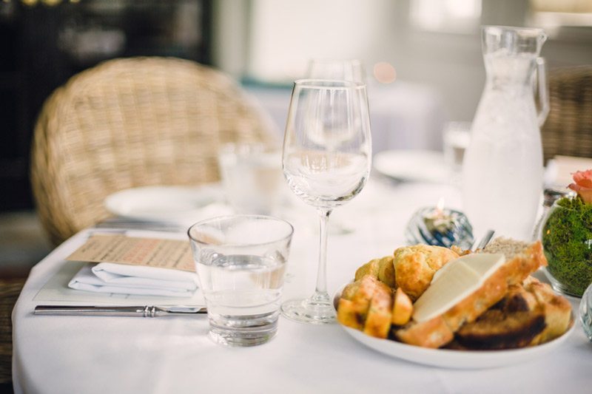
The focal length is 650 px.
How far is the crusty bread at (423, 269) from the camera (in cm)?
66.7
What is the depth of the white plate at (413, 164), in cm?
151.8
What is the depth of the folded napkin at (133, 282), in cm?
75.8
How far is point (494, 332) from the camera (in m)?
0.588
